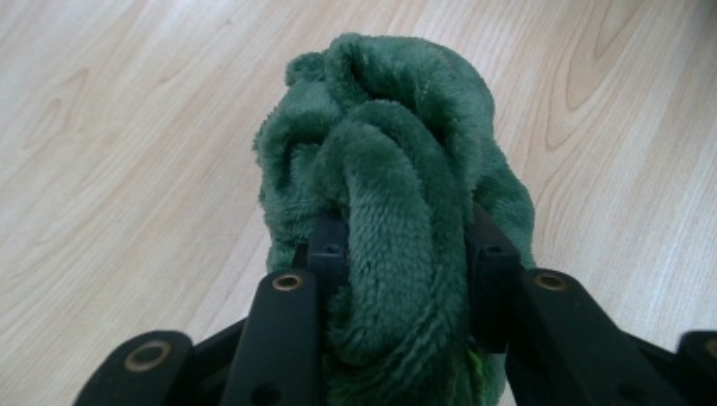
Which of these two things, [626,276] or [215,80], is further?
[215,80]

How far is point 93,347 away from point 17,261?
0.069 metres

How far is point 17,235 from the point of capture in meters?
0.209

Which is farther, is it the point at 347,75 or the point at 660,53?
the point at 660,53

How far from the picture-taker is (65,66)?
0.233 meters

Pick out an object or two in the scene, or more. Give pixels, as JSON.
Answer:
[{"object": "cloth", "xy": [389, 153]}]

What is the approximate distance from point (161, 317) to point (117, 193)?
0.252ft

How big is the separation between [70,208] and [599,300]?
0.294 meters

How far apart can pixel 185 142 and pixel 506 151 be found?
18.6cm

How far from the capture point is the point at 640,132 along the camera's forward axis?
0.663ft

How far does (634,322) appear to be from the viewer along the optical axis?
7.12 inches

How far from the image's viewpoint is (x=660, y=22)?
217 millimetres

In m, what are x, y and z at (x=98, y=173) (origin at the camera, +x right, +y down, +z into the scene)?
(-0.154, -0.018, 0.215)

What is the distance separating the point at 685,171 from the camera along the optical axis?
19.5 cm

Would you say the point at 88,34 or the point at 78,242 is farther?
the point at 88,34

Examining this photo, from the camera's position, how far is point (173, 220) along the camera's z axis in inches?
8.13

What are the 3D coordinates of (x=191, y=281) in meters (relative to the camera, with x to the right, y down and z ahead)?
(-0.090, 0.042, 0.198)

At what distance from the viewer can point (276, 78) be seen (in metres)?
0.223
